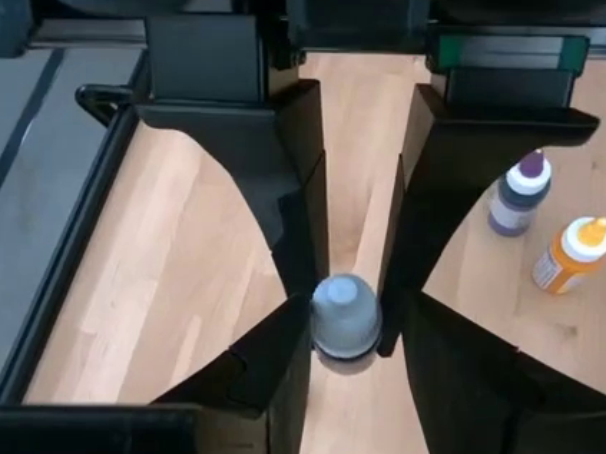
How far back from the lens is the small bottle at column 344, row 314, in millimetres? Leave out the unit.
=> 103
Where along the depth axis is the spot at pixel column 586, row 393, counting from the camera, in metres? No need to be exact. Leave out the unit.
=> 0.06
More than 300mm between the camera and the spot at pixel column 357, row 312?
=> no
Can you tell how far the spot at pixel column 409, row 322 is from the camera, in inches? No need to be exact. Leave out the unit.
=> 4
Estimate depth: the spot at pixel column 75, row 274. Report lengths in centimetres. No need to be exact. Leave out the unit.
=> 49
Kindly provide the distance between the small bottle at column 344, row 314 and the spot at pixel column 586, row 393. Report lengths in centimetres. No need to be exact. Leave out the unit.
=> 5
